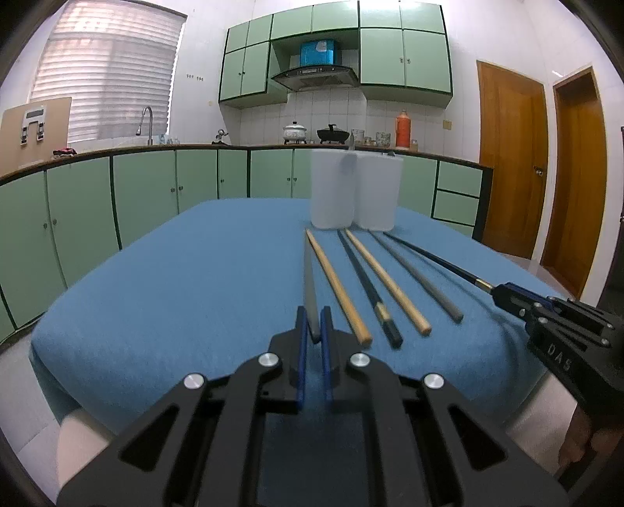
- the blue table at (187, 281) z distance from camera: 19.8 cm
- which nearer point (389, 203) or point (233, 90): point (389, 203)
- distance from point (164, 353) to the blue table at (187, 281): 9.4 cm
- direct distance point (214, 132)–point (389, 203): 260.0 cm
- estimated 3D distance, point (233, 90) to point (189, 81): 52.4 cm
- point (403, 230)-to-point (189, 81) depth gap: 129.2 cm
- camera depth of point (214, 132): 226.2 cm
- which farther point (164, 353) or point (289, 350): point (164, 353)
